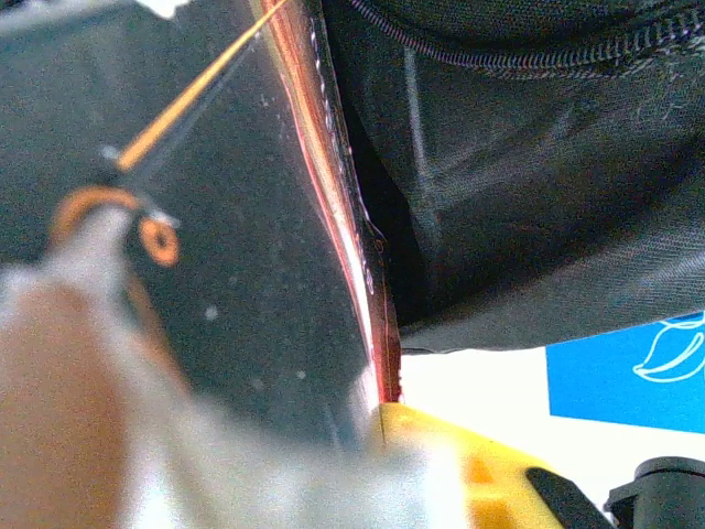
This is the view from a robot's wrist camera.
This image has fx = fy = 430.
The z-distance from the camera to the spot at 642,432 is 624 mm.
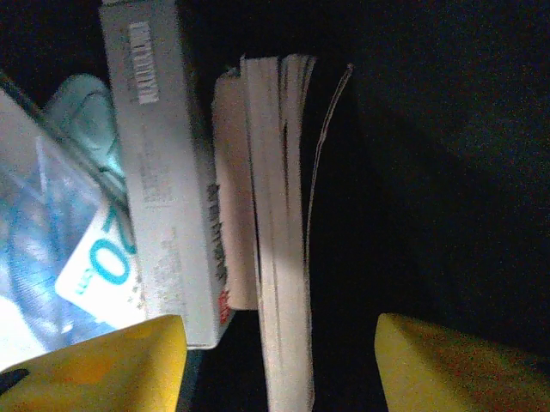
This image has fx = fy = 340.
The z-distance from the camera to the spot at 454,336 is 75 mm.
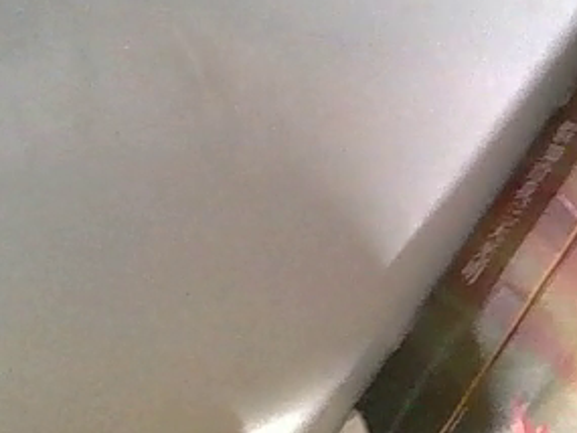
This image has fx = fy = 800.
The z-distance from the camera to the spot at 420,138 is 92 mm.
